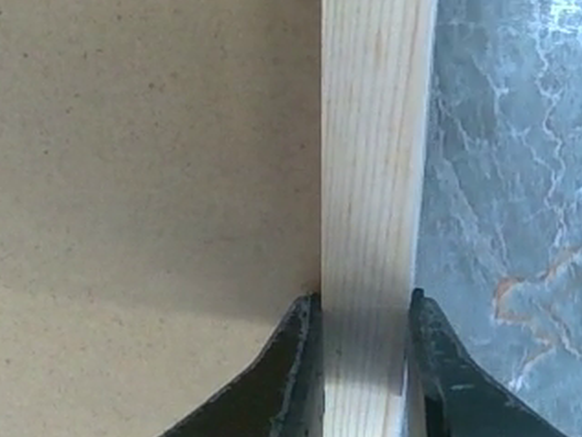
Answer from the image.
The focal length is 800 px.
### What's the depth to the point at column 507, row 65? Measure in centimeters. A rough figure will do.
15 centimeters

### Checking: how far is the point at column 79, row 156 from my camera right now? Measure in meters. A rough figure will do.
0.17 meters

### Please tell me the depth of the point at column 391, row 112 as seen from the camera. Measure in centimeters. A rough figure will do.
13 centimeters

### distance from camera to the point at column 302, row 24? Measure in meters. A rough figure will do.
0.15 meters

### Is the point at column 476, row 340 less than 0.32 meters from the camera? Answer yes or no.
Yes

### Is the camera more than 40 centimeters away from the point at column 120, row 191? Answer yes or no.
No

